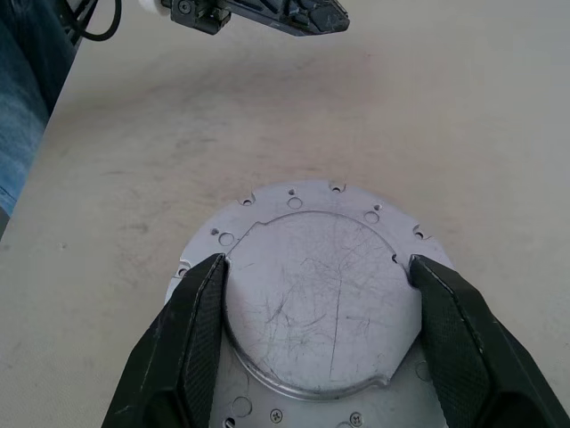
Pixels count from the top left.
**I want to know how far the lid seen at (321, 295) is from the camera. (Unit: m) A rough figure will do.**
About 0.10 m.

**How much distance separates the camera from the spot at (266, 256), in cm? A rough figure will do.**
About 10 cm.

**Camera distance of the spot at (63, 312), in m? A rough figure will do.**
About 0.14 m.

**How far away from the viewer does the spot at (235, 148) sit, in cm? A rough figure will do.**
About 20 cm.

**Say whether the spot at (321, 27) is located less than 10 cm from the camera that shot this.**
No.

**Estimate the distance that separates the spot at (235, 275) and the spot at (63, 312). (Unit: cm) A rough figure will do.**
About 9 cm.

